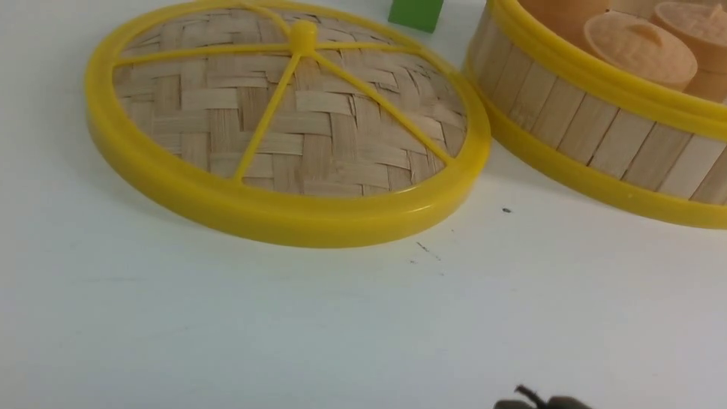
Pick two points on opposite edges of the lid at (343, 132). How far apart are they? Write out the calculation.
True span ≈ 20.7 cm
Endpoints: (88, 91), (486, 155)
Span in the image = sqrt((486 - 88)^2 + (155 - 91)^2) = 403 px
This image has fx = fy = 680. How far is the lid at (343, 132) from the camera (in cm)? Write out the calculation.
Depth = focal length * true span / span in the image = 680 * 20.7 / 403 = 34.9 cm
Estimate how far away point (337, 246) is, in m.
0.311
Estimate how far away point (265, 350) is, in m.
0.262
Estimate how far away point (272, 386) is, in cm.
25.0
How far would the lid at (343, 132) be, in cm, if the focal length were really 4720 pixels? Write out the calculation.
Depth = focal length * true span / span in the image = 4720 * 20.7 / 403 = 242.4 cm
